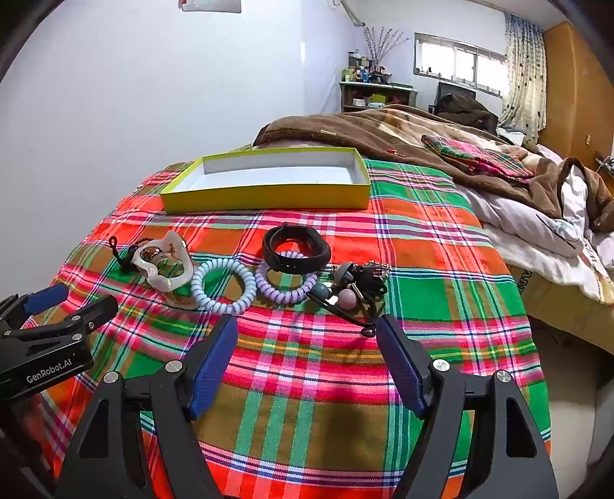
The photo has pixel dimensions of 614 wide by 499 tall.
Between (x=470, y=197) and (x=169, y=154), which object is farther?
(x=169, y=154)

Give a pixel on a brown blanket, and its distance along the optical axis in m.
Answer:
[383,128], 0.664 m

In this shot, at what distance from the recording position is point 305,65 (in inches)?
53.56

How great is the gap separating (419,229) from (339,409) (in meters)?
0.20

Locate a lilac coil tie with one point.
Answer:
(286, 282)

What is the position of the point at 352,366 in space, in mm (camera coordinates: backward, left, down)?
(-137, -30, 69)

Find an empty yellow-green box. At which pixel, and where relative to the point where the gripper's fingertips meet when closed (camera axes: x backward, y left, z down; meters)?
(265, 197), offset (-0.140, 0.048, -0.107)

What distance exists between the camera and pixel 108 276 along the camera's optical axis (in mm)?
202

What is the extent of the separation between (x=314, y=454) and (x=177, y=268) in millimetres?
197

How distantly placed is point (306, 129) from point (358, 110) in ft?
6.33

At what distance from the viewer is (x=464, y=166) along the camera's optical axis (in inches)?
19.99

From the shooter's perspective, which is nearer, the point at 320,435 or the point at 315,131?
the point at 320,435

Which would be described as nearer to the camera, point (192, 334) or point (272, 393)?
point (272, 393)

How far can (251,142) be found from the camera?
1.29m

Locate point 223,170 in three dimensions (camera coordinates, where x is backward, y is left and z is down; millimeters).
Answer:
(-391, 149, -159)

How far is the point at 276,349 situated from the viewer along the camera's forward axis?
14.8 cm

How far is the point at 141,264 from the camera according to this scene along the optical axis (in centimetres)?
17.0

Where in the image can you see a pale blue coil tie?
(218, 286)

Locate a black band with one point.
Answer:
[297, 245]

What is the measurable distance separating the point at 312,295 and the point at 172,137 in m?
1.08

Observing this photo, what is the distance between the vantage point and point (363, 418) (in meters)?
0.11

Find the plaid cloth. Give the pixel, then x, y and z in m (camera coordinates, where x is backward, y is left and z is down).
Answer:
(307, 383), at (-0.129, -0.001, 0.076)

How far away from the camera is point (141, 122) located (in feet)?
2.24
